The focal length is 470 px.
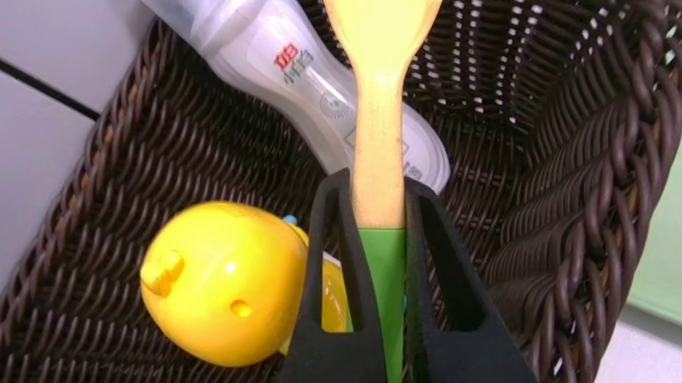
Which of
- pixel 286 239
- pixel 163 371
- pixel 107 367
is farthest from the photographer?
pixel 163 371

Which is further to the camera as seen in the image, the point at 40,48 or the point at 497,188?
the point at 497,188

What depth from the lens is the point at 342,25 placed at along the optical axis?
0.416 ft

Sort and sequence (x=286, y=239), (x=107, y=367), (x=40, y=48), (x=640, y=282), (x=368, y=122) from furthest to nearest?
1. (x=107, y=367)
2. (x=640, y=282)
3. (x=40, y=48)
4. (x=286, y=239)
5. (x=368, y=122)

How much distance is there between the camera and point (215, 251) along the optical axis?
132mm

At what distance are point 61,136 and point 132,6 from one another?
0.062 m

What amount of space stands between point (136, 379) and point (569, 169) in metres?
0.228

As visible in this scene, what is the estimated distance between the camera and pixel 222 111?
23.9 centimetres

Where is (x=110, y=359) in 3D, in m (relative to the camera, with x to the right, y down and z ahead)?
(-0.112, 0.082, 0.224)

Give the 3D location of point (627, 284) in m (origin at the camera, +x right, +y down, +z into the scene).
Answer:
(0.074, 0.024, 0.119)

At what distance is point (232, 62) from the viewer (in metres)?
0.181

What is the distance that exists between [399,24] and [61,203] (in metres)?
0.157

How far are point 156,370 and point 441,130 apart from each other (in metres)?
0.199

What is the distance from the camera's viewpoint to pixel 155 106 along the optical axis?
0.207 meters

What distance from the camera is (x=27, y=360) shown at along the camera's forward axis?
0.193m

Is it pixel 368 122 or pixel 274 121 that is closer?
pixel 368 122

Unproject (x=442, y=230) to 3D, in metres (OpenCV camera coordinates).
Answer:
(0.024, 0.009, 0.109)

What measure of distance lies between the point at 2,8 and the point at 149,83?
5.6cm

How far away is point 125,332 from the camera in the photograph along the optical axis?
0.226 metres

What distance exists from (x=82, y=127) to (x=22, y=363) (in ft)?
0.334

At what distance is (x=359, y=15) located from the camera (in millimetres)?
127

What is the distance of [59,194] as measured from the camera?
19.6 cm

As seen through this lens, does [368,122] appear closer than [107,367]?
Yes
